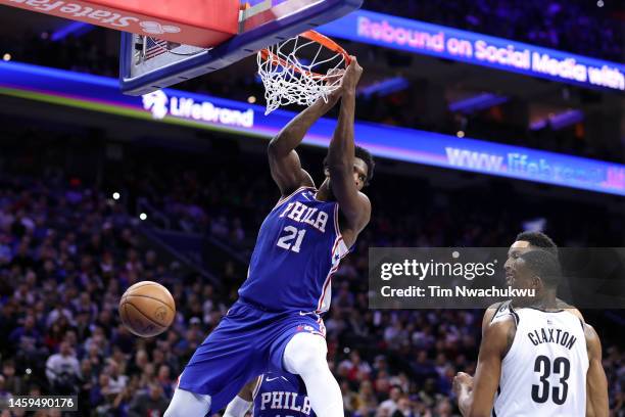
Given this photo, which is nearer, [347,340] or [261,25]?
[261,25]

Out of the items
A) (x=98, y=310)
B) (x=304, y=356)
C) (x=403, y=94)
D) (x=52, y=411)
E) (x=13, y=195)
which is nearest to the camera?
(x=304, y=356)

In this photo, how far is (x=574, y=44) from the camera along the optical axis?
4172 cm

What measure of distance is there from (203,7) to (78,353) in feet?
40.4

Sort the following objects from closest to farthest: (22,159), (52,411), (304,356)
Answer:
(304,356), (52,411), (22,159)

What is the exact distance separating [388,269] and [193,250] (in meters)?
20.6

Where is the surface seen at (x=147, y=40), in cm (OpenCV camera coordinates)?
(-97, -98, 1015)

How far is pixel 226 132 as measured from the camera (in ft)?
104

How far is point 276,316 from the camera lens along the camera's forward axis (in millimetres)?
9077

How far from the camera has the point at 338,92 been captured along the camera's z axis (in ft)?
30.9

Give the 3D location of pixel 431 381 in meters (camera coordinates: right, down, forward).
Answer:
(1.74, 2.54, 25.43)

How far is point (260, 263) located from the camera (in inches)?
369

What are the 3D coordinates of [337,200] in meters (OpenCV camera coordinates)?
(0.14, -0.04, 9.44)

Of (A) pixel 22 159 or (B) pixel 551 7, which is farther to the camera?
(B) pixel 551 7

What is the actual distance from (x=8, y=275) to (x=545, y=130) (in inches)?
885

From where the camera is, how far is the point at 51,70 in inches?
1135

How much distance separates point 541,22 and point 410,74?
3521mm

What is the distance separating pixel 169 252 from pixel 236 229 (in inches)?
128

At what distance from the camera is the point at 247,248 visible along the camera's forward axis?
1373 inches

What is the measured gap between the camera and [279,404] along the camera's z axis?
9835 mm

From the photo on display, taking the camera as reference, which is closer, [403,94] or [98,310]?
[98,310]

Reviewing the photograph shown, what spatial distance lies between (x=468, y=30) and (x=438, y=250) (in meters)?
23.8

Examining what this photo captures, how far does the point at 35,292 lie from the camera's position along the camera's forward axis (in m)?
23.1
